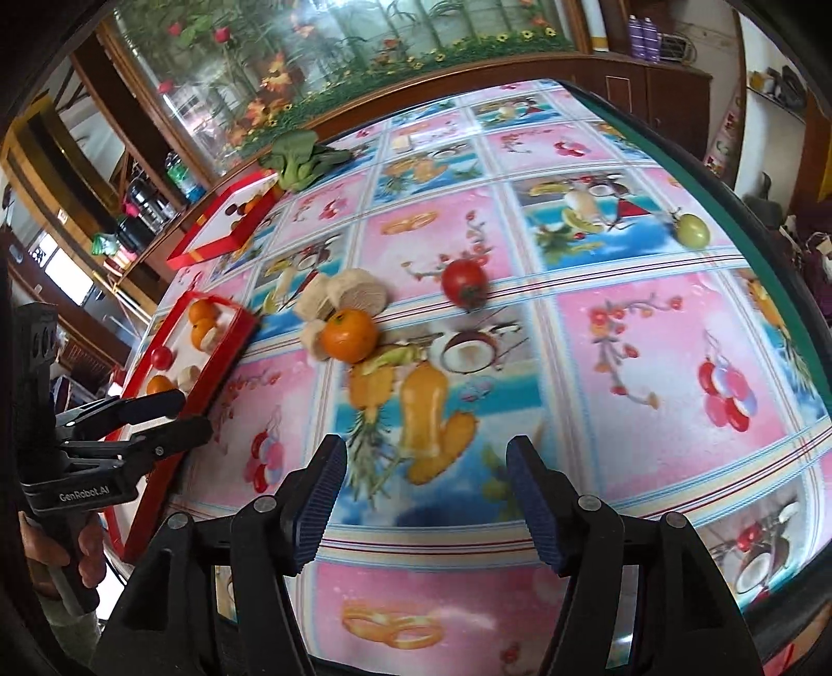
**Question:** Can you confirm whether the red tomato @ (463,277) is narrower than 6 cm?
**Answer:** Yes

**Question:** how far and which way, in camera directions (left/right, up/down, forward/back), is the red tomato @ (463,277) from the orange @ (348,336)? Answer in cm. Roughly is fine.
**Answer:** 7 right, 3 up, 1 back

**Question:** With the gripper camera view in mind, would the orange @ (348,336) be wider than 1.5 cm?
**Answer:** Yes

